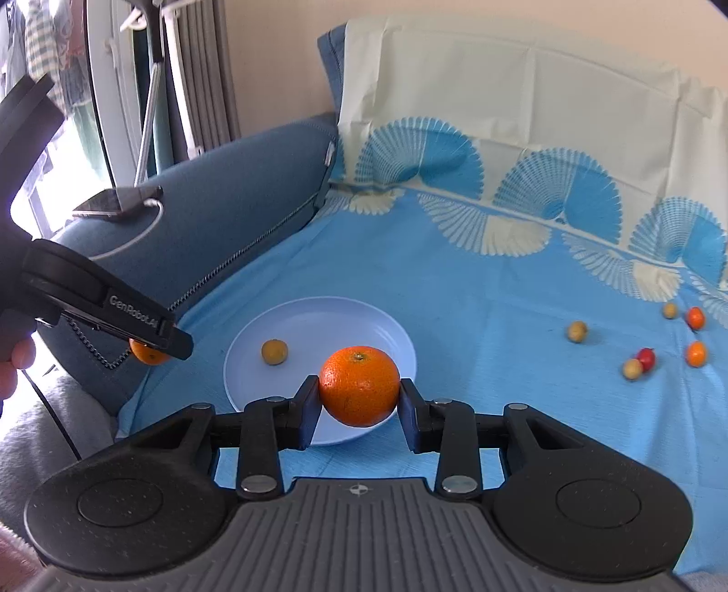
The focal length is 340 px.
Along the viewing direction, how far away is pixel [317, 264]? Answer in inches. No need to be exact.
20 inches.
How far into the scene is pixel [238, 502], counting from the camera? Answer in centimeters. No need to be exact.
5 centimeters.
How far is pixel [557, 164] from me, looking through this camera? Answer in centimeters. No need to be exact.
51 centimeters.
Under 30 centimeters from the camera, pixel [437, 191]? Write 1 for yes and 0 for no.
0
